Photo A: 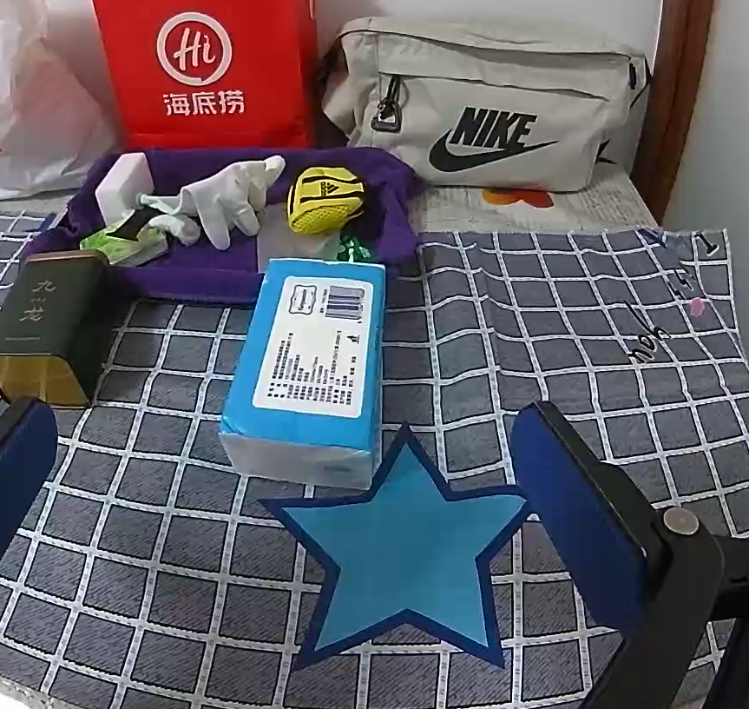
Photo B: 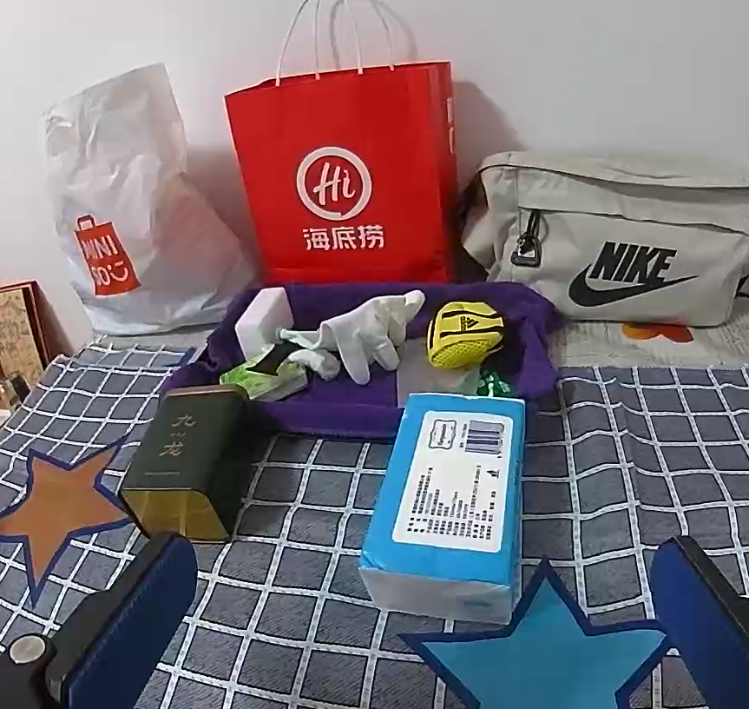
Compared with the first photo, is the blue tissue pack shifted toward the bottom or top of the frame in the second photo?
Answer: bottom
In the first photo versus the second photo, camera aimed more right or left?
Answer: right
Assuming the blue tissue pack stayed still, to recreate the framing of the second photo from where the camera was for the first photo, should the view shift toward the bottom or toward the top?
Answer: toward the top
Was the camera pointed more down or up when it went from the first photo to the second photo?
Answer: up
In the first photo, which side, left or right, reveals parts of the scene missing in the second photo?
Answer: right
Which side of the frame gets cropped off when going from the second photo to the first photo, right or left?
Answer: left
